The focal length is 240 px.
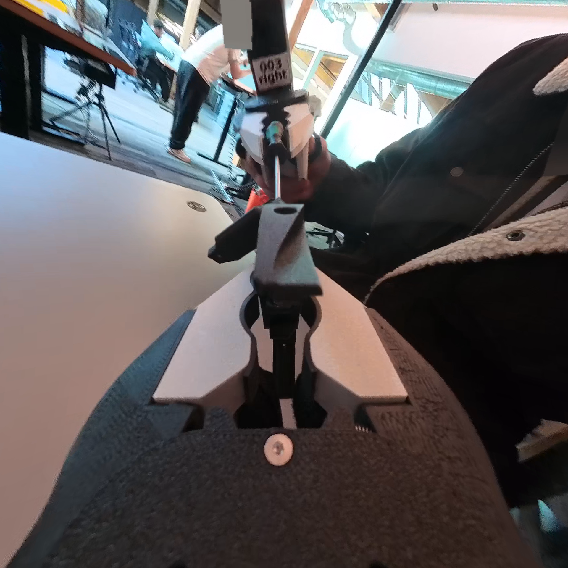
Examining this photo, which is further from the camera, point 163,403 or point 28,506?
point 28,506

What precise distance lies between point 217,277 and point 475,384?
35.8 centimetres

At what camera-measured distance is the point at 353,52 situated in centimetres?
382.6

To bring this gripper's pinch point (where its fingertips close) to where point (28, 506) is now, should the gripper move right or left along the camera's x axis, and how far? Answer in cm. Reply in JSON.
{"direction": "left", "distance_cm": 11.2}

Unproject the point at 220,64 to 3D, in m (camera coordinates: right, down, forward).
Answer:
(-0.674, -2.345, 2.544)

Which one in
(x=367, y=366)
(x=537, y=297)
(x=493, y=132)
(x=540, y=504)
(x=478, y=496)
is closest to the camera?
(x=478, y=496)

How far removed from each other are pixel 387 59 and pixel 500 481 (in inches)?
187.69

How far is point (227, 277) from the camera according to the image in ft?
1.020

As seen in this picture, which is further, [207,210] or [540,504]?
[540,504]

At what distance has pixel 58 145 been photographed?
175.2cm

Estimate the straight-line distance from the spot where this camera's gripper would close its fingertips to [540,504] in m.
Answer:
1.822

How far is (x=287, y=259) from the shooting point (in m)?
0.089

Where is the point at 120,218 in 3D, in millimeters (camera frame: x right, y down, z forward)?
(-202, -81, 294)

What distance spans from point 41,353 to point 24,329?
2.2cm

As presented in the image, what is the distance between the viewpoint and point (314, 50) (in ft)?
14.216

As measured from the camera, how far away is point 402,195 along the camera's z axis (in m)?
0.398

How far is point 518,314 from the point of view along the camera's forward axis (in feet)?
0.827

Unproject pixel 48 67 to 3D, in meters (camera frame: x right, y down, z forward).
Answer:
(-2.922, -2.686, 2.962)

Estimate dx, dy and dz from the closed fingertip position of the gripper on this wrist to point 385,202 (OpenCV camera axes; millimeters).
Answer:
(181, -130, 271)

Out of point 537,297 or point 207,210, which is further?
point 207,210

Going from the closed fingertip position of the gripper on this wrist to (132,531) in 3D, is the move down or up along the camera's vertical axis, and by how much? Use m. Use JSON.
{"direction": "down", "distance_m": 0.055}

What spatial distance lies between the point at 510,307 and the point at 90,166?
57.8 centimetres

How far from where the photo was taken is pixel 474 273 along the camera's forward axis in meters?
0.279

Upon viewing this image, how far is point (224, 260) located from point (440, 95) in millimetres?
4742

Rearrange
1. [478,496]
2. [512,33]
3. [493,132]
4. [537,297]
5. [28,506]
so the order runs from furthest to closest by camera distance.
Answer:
1. [512,33]
2. [493,132]
3. [537,297]
4. [28,506]
5. [478,496]

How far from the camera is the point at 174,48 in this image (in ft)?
14.522

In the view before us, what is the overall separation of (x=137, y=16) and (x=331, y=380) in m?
6.973
